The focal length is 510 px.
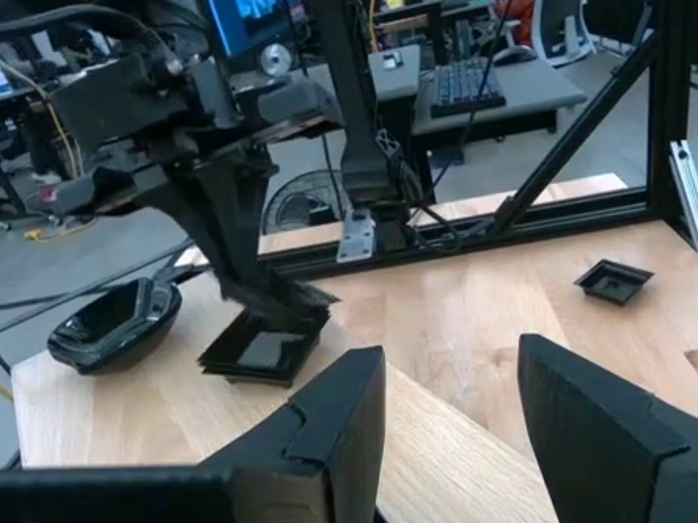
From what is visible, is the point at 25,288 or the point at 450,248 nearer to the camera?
the point at 450,248

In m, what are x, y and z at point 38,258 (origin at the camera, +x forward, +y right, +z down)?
(3.448, -1.977, -0.019)

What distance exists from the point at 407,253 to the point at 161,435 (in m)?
0.36

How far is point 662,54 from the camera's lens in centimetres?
53.0

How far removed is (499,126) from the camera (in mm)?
978

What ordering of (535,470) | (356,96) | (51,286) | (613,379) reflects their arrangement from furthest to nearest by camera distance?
(51,286) → (356,96) → (535,470) → (613,379)

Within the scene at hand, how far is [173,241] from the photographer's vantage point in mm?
3163

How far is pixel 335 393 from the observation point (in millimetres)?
78

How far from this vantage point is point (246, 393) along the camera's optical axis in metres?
0.54

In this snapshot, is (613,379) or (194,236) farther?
(194,236)

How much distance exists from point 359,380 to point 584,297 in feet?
1.70

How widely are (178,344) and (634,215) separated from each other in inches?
23.75

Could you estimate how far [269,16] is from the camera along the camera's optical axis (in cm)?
114.4

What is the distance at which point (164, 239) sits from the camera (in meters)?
3.23

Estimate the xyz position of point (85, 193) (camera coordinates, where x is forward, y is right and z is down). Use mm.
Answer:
(325, -159, -41)

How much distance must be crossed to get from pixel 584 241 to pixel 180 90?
527mm

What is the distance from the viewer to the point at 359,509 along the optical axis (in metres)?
0.08
